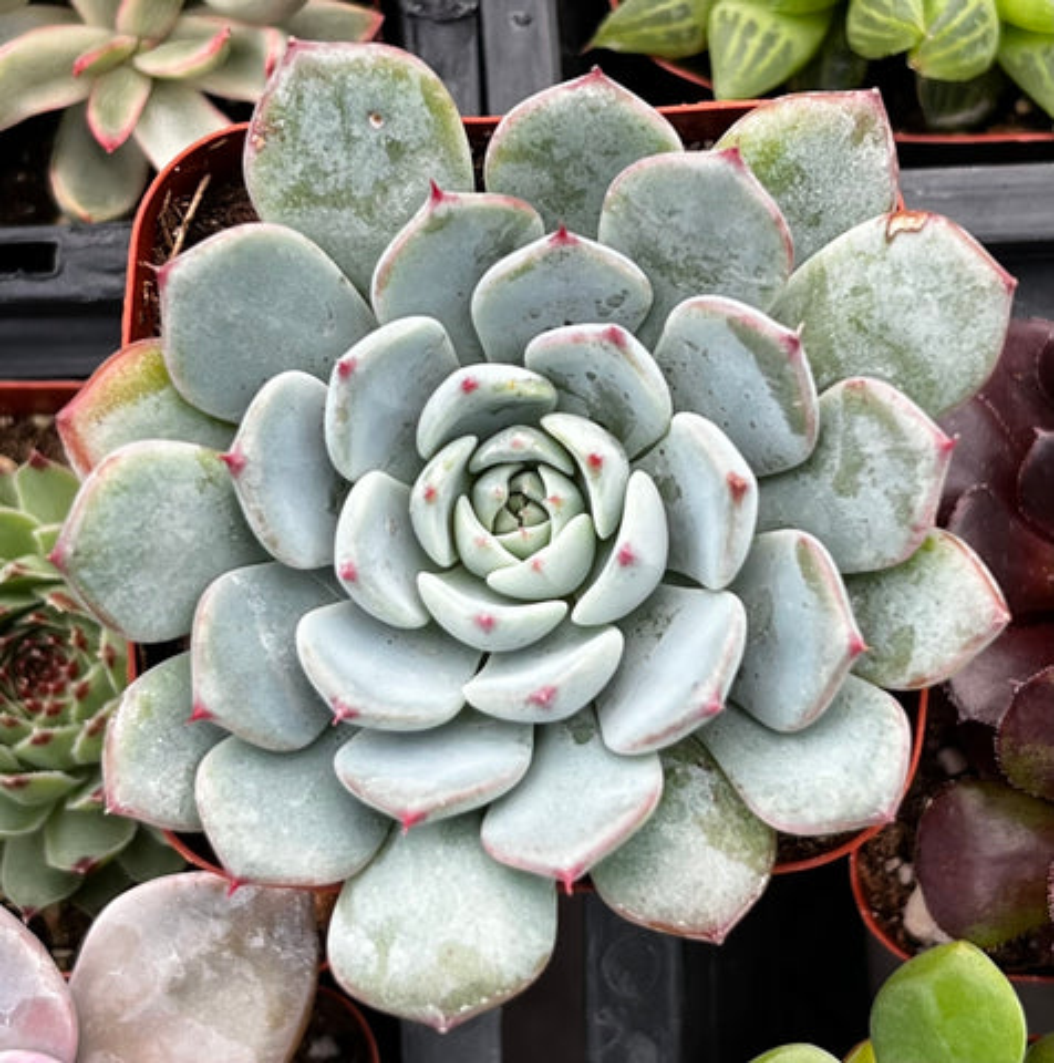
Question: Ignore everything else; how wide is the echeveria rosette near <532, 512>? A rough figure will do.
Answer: 10 centimetres

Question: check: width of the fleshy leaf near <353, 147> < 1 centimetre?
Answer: no

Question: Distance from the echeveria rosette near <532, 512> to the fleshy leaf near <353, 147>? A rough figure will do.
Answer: 5 centimetres

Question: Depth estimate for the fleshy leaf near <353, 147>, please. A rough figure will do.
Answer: 24 centimetres

